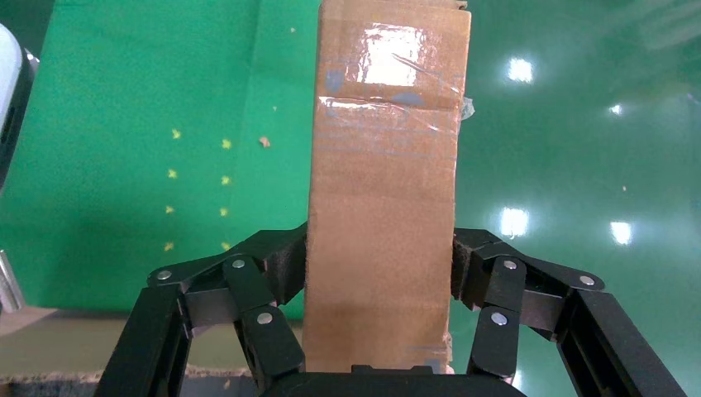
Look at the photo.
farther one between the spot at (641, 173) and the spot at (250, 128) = spot at (641, 173)
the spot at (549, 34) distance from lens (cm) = 75.2
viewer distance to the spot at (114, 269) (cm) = 47.8
